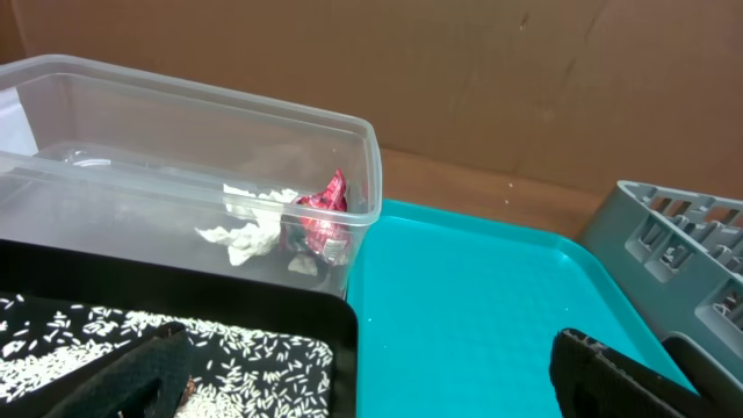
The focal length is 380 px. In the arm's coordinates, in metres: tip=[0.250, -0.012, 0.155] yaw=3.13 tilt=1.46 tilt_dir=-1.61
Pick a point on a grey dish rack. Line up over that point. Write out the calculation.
Grey dish rack: at (662, 233)
Going straight down, the gripper lands: below the image
Gap right in the image ≈ 0.343 m
Gap up in the image ≈ 0.268 m
Image right, in the arm's axes = (cos(yaw), sin(yaw)) = (cos(3.13), sin(3.13)) = (-1.000, 0.012)
Image up, in the arm's axes = (-sin(yaw), cos(yaw)) = (-0.012, -1.000)
Move = gap right × image right + gap up × image up = 0.343 × (-1.000, 0.012) + 0.268 × (-0.012, -1.000) = (-0.346, -0.264) m
Target = tip + move = (0.250, -0.012) + (-0.346, -0.264) = (-0.096, -0.276) m
Length of the move = √((-0.346)² + (-0.264)²) = 0.435 m
Lined up before the move (within 0.02 m)? 0.435 ≥ 0.02, so no
